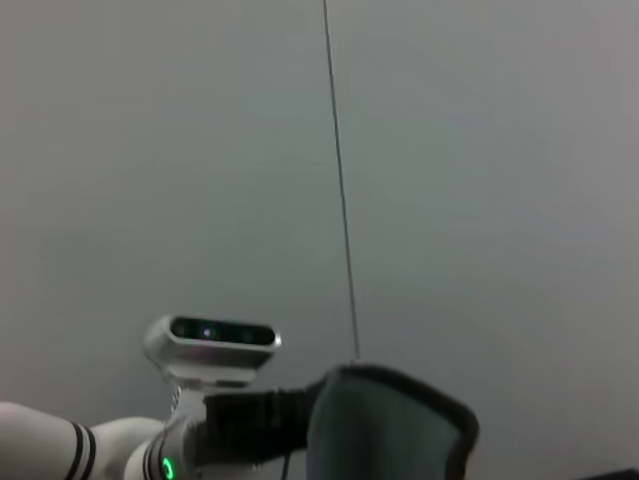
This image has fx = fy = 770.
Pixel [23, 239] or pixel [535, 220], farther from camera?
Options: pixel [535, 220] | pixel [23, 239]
pixel [535, 220]
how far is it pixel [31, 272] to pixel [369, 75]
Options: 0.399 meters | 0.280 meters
0.399 meters
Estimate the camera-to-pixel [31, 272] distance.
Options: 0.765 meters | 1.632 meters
0.765 meters
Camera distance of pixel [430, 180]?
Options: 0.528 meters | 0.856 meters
0.856 meters
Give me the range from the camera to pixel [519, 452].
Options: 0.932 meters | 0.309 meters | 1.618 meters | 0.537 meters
0.932 meters
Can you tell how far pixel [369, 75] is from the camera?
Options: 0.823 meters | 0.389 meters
0.823 meters
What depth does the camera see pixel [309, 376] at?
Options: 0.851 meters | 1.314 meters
0.851 meters
